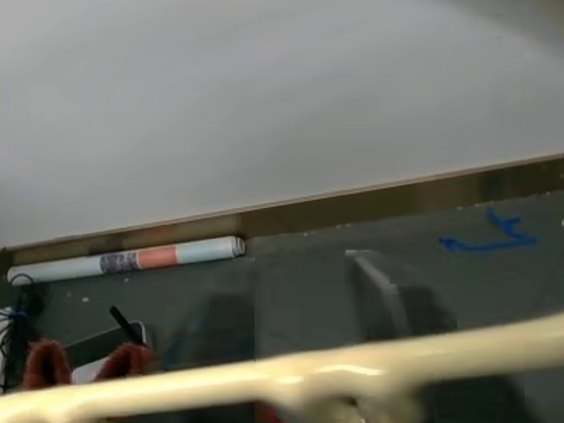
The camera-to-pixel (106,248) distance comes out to 1.231 m.
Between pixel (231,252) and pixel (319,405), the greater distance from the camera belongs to pixel (231,252).
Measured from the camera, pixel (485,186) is 1.108 m away.
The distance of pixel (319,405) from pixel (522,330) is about 0.028 m.
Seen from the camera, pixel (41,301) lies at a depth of 1.218 m.
